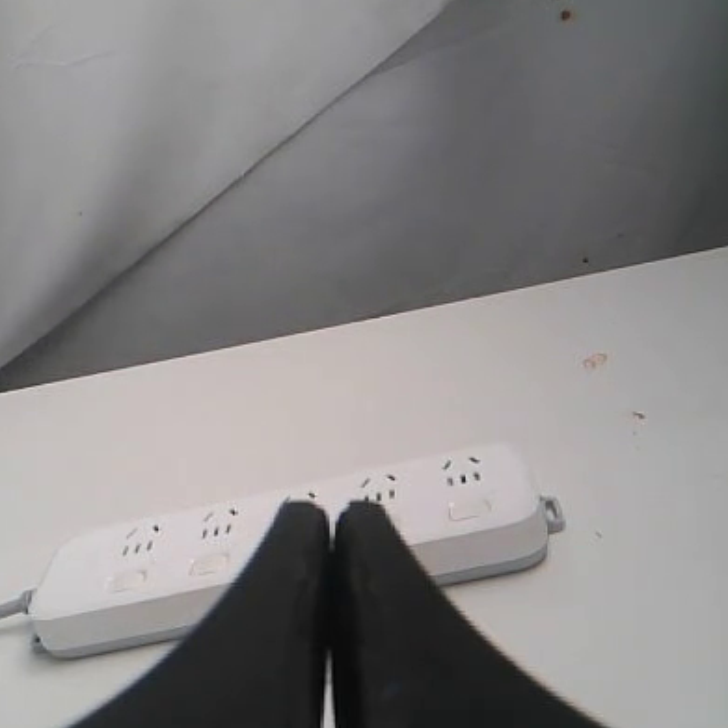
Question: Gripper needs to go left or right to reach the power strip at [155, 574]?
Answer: Relative to my fingers, the power strip at [155, 574] is on my left.

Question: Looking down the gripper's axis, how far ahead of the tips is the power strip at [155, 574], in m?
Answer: In the gripper's forward direction, the gap from the tips to the power strip at [155, 574] measures 0.272 metres.

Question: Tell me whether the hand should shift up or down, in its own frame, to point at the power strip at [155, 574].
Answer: For pointing at the power strip at [155, 574], the required vertical shift in the gripper frame is down.

